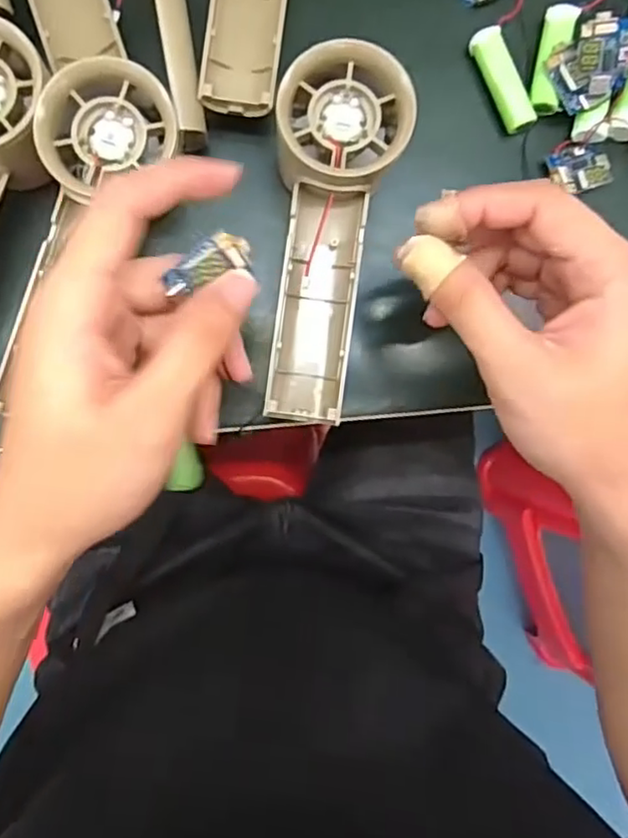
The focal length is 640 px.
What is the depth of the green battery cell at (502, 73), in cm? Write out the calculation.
Edges: (479, 30), (521, 130)
Actual span: about 5.3 cm
Apparent span = sqrt((521 - 479)^2 + (130 - 30)^2) = 108 px
Distance = focal length * actual span / apparent span = 640 * 5.3 / 108 = 31.4 cm
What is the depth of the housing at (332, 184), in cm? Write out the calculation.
Edges: (349, 38), (335, 425)
Actual span: about 17.0 cm
Apparent span = sqrt((349 - 335)^2 + (425 - 38)^2) = 387 px
Distance = focal length * actual span / apparent span = 640 * 17.0 / 387 = 28.1 cm
